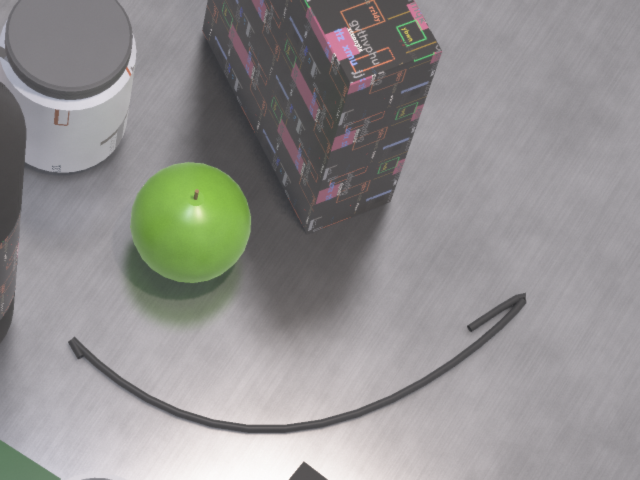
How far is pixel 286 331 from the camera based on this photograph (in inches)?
69.72

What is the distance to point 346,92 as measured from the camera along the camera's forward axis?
1.630 metres

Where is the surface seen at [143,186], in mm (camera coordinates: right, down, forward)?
(-109, -33, 1747)

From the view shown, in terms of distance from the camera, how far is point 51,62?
1.705 meters

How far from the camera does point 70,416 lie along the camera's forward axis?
172.9 cm

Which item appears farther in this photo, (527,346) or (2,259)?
(527,346)

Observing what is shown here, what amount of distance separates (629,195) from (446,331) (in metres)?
0.160

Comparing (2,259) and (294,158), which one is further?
(294,158)

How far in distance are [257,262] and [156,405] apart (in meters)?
0.119

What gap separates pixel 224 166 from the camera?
1.814m

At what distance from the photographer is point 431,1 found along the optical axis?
1.886 metres

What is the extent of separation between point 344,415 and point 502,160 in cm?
21.3

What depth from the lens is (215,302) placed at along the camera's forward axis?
1.773 meters

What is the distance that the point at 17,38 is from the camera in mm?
1709

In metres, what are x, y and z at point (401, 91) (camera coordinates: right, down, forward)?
(0.048, -0.087, 1.663)

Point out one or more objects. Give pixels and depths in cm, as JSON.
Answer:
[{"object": "jar", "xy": [69, 78], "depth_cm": 170.2}]

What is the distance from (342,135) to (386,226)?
0.143 meters
